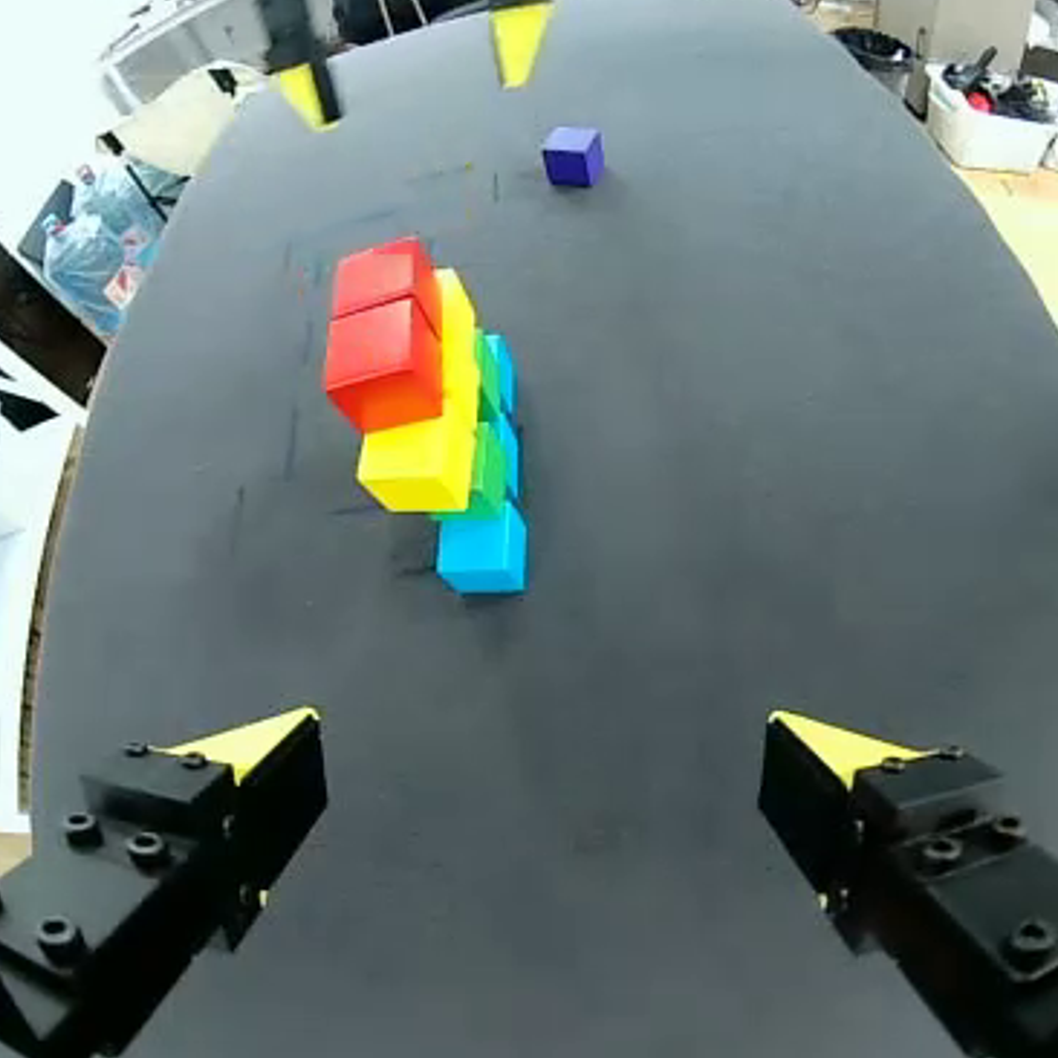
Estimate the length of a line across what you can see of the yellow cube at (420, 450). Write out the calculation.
True span ≈ 3.8 cm
Endpoints: (362, 450), (472, 450)
Span in pixels = 472 - 362 = 110 px
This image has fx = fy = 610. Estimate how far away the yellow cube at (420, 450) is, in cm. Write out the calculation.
Depth = focal length × true span / span in pixels = 610 × 3.8 / 110 = 21.1 cm
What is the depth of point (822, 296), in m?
0.297
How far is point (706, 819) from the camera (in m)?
0.208
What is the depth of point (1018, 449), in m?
0.238
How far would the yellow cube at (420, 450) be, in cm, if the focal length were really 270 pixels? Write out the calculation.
Depth = focal length × true span / span in pixels = 270 × 3.8 / 110 = 9.3 cm
